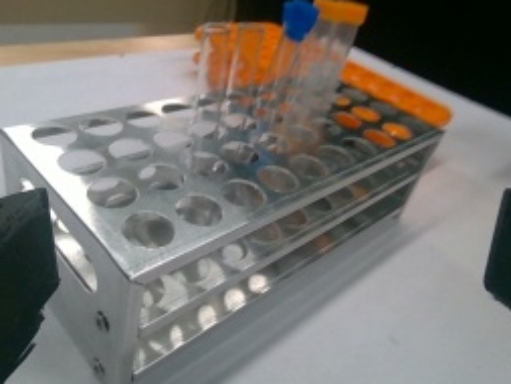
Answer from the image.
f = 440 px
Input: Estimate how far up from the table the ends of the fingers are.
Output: Roughly 113 millimeters
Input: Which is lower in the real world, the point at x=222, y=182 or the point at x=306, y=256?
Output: The point at x=306, y=256
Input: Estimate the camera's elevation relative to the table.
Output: Roughly 177 millimeters
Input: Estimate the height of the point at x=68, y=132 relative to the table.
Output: Roughly 74 millimeters
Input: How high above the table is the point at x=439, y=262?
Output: Roughly 0 millimeters
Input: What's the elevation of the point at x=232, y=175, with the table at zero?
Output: Roughly 74 millimeters
